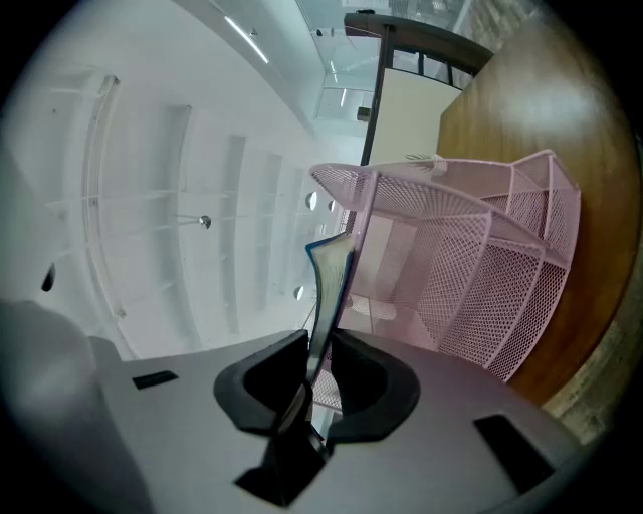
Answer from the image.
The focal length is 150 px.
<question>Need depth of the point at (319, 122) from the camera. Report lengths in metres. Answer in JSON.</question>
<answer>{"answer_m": 2.552}</answer>
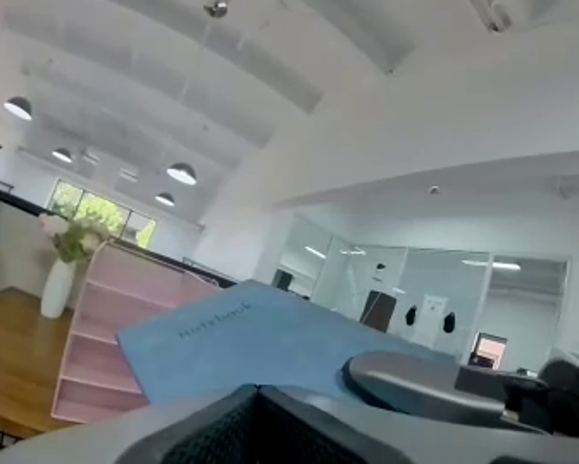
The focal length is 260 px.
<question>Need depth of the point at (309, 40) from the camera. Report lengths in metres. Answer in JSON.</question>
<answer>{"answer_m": 2.538}</answer>
